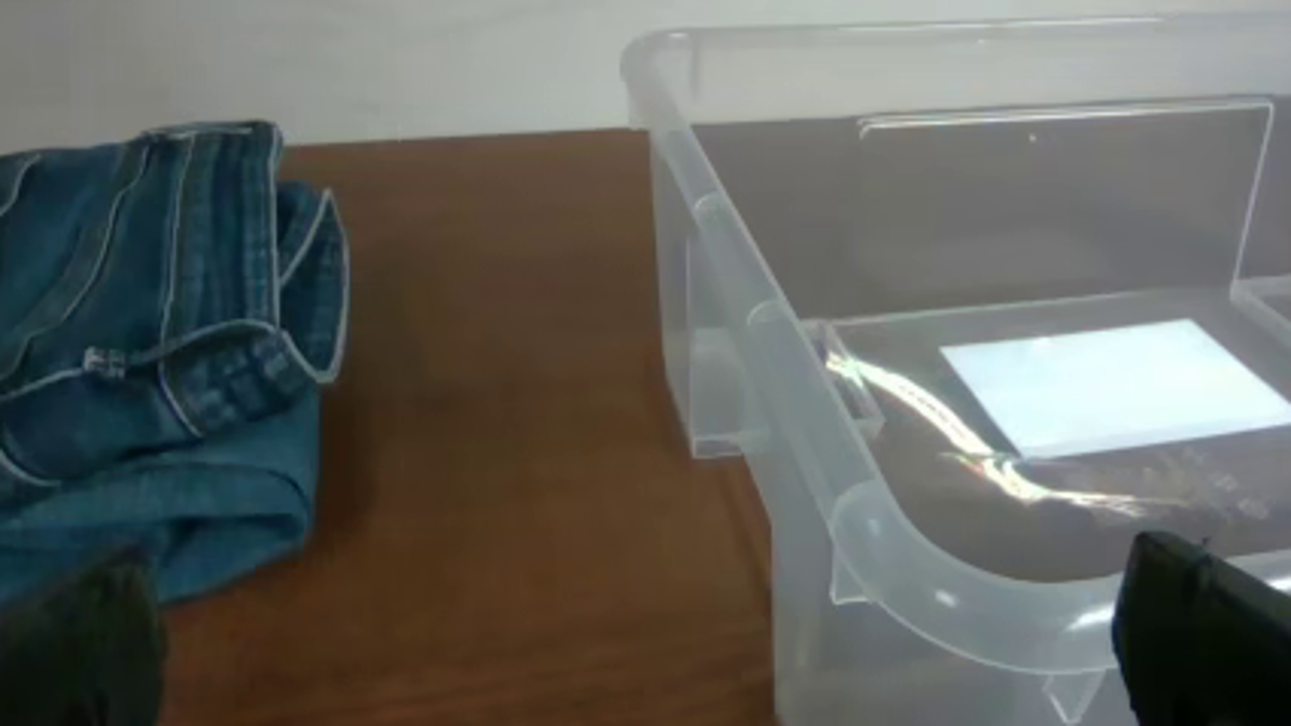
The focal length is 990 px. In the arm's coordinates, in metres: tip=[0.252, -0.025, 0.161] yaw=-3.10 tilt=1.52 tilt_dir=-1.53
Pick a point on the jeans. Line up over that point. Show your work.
Jeans: pixel (7, 402)
Spot straight below the gripper: below the image
Gap right in the image: about -0.183 m
Gap up in the image: about 0.160 m
Image right, in the arm's axes = (cos(yaw), sin(yaw)) = (cos(-3.10), sin(-3.10)) = (-0.999, -0.042)
Image up, in the arm's axes = (-sin(yaw), cos(yaw)) = (0.042, -0.999)
Move = gap right * image right + gap up * image up = -0.183 * (-0.999, -0.042) + 0.160 * (0.042, -0.999) = (0.190, -0.152) m
Target = tip + move = (0.252, -0.025) + (0.190, -0.152) = (0.442, -0.177) m
Distance to move = sqrt(0.190^2 + (-0.152)^2) = 0.243 m
Lined up before moving (within 0.02 m)? 0.243 >= 0.02, so no
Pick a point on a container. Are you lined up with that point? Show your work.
Container: pixel (1119, 274)
Spot straight below the gripper: below the image
Gap right in the image: about 0.224 m
Gap up in the image: about 0.325 m
Image right, in the arm's axes = (cos(yaw), sin(yaw)) = (cos(-3.10), sin(-3.10)) = (-0.999, -0.042)
Image up, in the arm's axes = (-sin(yaw), cos(yaw)) = (0.042, -0.999)
Move = gap right * image right + gap up * image up = 0.224 * (-0.999, -0.042) + 0.325 * (0.042, -0.999) = (-0.210, -0.334) m
Target = tip + move = (0.252, -0.025) + (-0.210, -0.334) = (0.042, -0.359) m
Distance to move = sqrt((-0.210)^2 + (-0.334)^2) = 0.395 m
Lined up (within 0.02 m)? 0.395 >= 0.02, so no
